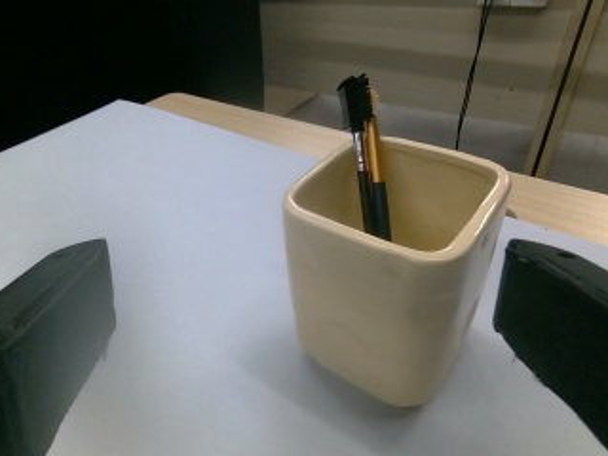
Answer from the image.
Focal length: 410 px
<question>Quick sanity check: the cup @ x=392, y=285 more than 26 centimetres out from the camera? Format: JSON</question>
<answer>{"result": false}</answer>
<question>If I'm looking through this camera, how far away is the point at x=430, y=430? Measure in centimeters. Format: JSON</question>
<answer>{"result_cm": 21.1}</answer>
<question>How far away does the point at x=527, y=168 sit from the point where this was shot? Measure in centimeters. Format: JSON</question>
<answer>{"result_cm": 140.4}</answer>
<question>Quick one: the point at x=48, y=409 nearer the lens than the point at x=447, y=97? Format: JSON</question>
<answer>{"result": true}</answer>
